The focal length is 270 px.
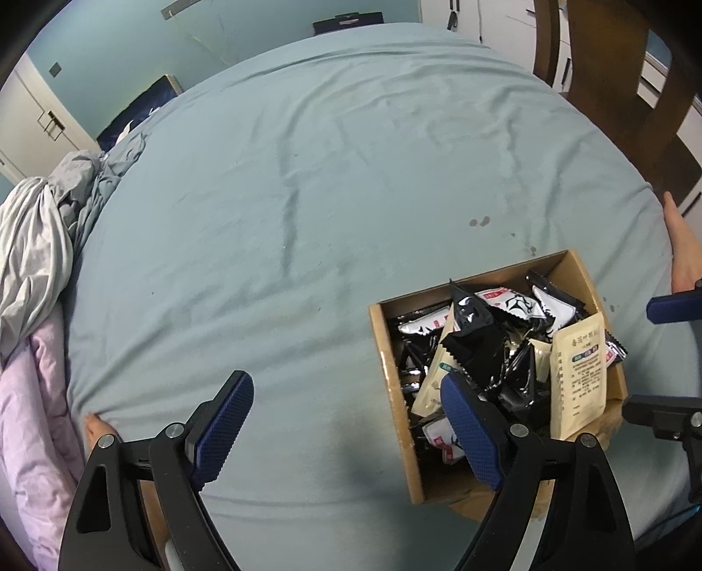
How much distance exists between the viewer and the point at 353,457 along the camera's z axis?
22.5 cm

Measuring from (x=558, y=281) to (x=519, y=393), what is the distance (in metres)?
0.124

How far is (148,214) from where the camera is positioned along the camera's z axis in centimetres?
39.1

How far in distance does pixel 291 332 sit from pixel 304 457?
12.8 cm

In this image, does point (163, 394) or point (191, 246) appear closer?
point (163, 394)

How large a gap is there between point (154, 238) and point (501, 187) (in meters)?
0.539

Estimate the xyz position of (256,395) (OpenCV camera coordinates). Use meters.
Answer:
(-0.096, 0.097, 0.258)

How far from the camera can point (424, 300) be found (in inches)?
8.16

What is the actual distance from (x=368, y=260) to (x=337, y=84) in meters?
0.416

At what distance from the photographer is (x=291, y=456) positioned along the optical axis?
232 millimetres

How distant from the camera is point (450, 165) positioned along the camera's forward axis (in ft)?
1.027

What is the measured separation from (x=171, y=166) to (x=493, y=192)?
59.5 cm

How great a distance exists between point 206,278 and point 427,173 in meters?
0.314

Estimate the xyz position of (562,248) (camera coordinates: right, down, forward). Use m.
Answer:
(0.267, -0.065, 0.259)

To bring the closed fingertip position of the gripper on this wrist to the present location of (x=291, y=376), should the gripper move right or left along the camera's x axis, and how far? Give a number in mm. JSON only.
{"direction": "left", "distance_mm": 57}

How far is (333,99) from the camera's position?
405mm

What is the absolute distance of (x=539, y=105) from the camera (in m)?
0.365

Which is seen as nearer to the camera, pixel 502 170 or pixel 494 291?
pixel 494 291

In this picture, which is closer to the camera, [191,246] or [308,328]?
[308,328]

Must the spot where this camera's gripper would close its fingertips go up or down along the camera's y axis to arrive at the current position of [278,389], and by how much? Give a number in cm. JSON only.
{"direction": "down", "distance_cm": 5.4}

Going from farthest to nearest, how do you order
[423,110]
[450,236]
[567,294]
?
[423,110] → [450,236] → [567,294]

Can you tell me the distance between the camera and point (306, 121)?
394 millimetres

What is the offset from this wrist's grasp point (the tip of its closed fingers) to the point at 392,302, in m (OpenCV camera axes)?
(0.032, -0.034, 0.074)

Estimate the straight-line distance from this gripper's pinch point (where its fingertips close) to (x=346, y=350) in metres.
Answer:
0.131

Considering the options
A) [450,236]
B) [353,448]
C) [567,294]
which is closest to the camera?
[567,294]

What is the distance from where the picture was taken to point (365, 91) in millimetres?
397

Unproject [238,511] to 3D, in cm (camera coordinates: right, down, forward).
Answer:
(-12.2, 23.0, 21.3)
